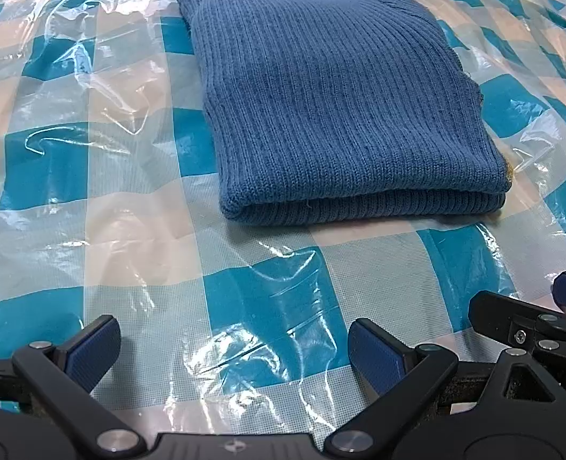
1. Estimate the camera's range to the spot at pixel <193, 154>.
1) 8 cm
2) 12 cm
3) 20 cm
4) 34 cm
3
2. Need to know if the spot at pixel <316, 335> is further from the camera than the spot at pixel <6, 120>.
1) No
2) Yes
1
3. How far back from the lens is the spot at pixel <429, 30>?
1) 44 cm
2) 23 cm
2
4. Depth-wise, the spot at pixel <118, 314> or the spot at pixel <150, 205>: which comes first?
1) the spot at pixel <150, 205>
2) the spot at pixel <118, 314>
2
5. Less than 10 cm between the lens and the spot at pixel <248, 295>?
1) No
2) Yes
1
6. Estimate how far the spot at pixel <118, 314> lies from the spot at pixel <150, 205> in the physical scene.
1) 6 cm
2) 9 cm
1
